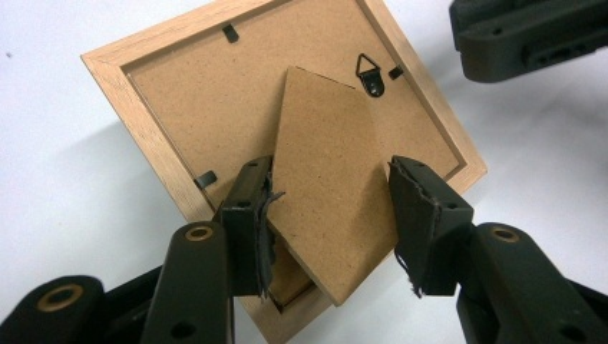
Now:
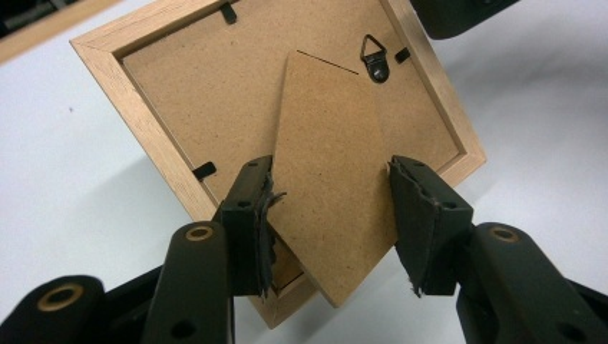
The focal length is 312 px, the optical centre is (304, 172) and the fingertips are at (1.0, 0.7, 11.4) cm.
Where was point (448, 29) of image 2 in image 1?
[488, 75]
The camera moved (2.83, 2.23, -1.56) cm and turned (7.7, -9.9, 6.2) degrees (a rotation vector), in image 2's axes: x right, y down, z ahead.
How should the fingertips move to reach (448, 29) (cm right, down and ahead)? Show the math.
Same point in image 1: (488, 75)
Lens distortion: small
Without the rotation = (488, 75) rotated by (-7.7, 9.9, -6.2) degrees = (549, 87)
Disparity in x = 549 − 448 = 101 px
Pixels from centre = 549 − 304 = 245 px
Depth = (focal length × move right − pixels from centre × move ahead) / disparity = (312 × 2.83 − 245 × (-1.56)) / 101 = (882.96 − (-382.2)) / 101 = 1265.16 / 101 = 12.5 cm
Right of the camera = (x − centre x) × depth / focal length = (448 − 304) × 12.5 / 312 = 5.8 cm
Down from the camera = (y − centre y) × depth / focal length = (29 − 172) × 12.5 / 312 = -5.7 cm
From the fingertips = (right, down, depth) − fingertips = (5.8, -5.7, 12.5) − (1.0, 0.7, 11.4) = (4.8, -6.4, 1.1) cm
Between the fingers? no
